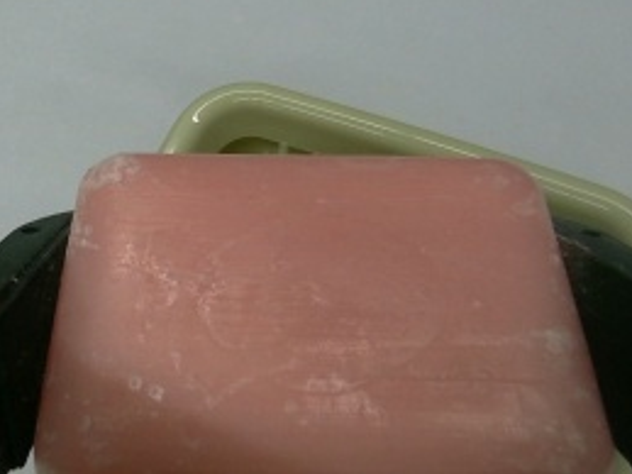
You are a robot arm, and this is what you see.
Operator: Between the pale green soap dish seen at x=279, y=123 and the surface at x=316, y=419, which is further from where the shot was taken?
Robot: pale green soap dish seen at x=279, y=123
Operator: What's the range from the camera to the surface at x=201, y=269 in millimetres? Roughly is fine.
Robot: 73
Operator: depth from camera for the surface at x=298, y=375
Answer in millimetres. Roughly is fine.
Robot: 69
Operator: Based on this photo, what's the distance between the pale green soap dish seen at x=279, y=123 and the surface at x=298, y=375 in millimetres? Roughly is fine.
Robot: 88
